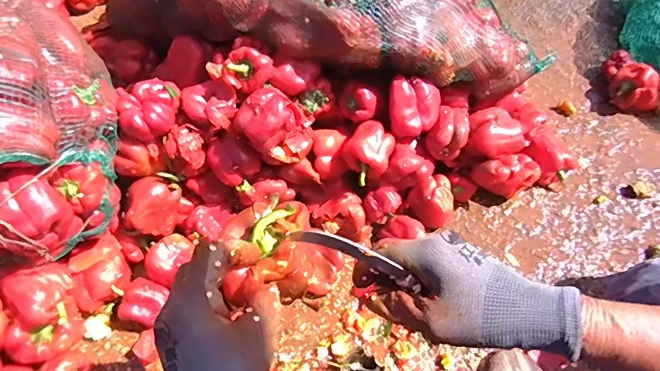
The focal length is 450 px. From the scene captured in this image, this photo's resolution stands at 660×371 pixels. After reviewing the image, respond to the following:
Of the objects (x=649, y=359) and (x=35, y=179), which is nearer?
(x=649, y=359)

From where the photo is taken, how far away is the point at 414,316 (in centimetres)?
30.8

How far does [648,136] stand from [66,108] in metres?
1.050

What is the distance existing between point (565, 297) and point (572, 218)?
24.26 inches

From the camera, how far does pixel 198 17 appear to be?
2.487 ft

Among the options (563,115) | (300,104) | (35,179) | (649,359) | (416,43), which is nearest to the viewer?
(649,359)

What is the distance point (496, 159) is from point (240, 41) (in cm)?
48.3

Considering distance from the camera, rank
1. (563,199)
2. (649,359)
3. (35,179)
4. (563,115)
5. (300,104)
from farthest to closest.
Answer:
(563,115) → (563,199) → (300,104) → (35,179) → (649,359)

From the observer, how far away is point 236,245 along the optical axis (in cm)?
32.5

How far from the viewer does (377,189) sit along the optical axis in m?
0.787

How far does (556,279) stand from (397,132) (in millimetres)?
379

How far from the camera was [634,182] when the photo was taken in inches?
33.21

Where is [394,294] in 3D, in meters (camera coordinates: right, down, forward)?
(0.048, 0.080, 0.327)

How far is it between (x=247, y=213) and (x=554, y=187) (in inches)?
27.10

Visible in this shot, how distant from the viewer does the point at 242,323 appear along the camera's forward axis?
306 millimetres

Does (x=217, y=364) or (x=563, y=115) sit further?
(x=563, y=115)

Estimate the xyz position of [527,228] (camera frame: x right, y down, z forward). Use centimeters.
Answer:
(36.7, 8.0, 81.4)

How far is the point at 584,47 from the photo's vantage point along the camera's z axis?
40.31 inches

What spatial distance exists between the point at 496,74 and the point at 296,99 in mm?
354

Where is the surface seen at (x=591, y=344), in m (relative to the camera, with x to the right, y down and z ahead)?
(0.164, 0.100, 0.275)

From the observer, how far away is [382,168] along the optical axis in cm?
74.4

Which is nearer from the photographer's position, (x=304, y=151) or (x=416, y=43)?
(x=416, y=43)

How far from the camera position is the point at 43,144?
58.7cm
